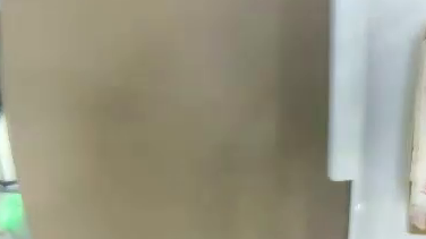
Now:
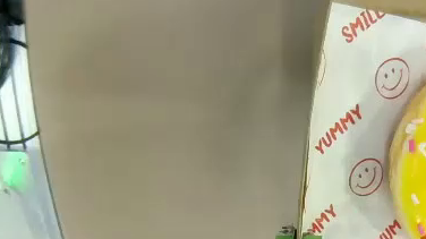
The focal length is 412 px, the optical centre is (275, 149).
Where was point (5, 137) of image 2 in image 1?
[1, 177]
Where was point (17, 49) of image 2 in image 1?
hidden
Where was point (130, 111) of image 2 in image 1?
[110, 157]
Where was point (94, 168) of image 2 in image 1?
[74, 219]
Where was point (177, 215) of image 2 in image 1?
out of view
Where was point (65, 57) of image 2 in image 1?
[38, 94]
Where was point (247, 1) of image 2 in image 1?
[238, 26]
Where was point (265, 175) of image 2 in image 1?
[266, 232]
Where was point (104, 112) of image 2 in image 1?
[82, 158]
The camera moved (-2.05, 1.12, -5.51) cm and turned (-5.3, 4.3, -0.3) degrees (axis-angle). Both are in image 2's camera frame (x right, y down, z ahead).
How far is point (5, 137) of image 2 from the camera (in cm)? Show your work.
Match in image 1: (1, 177)
Lens distortion: too large to triangulate
Depth ~ 48.3 cm
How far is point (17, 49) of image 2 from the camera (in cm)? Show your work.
Match in image 1: hidden, so can't triangulate
Depth ~ 44.0 cm
